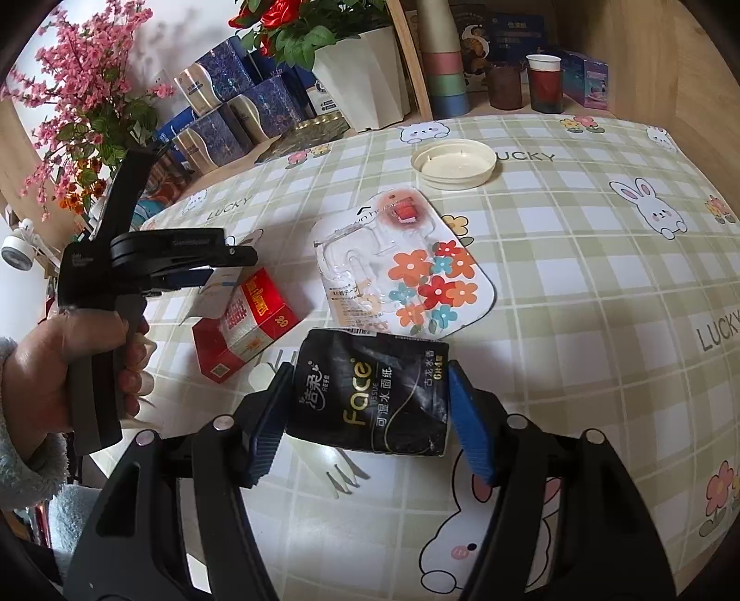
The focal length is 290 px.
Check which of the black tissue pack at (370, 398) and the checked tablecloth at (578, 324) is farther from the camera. The checked tablecloth is more distant.
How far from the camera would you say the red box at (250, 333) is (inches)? The red box at (250, 333) sits about 8 in away.
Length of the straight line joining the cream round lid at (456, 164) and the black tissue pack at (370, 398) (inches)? I'd say 11 in.
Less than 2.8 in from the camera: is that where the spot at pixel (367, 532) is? No.
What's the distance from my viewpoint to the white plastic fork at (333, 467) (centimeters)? Somewhere near 14 cm.
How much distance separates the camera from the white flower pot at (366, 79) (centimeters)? 37 cm.
